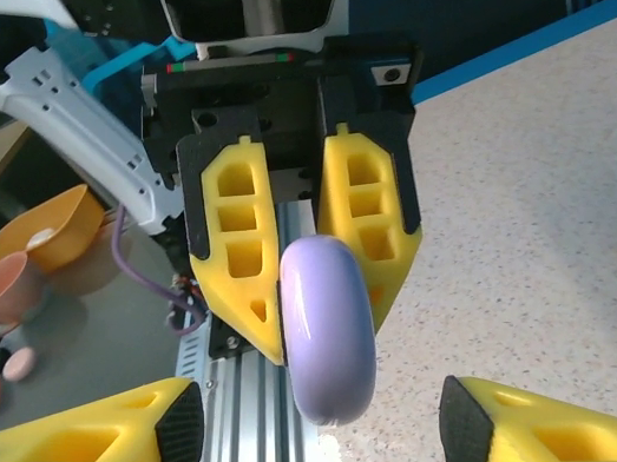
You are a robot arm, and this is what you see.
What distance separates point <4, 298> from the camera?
70.3 cm
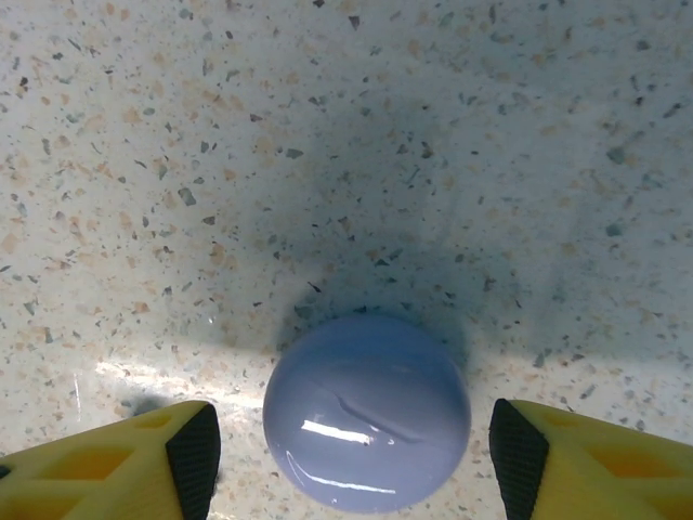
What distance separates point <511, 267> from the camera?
10.3 cm
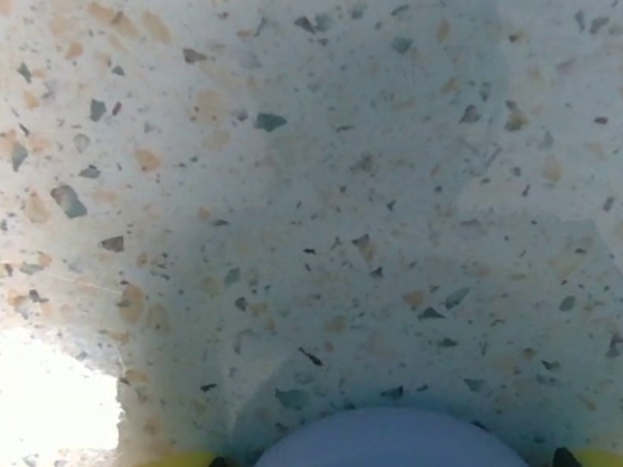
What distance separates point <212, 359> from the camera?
9.0 cm
